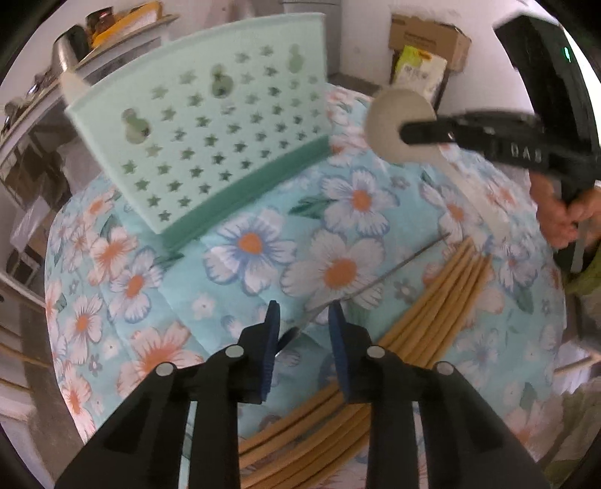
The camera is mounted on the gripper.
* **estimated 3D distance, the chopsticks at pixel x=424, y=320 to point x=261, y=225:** 12.2 cm
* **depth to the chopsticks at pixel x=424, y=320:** 12.0 cm
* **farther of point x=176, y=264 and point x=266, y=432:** point x=176, y=264
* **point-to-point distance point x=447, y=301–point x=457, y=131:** 10.8 cm
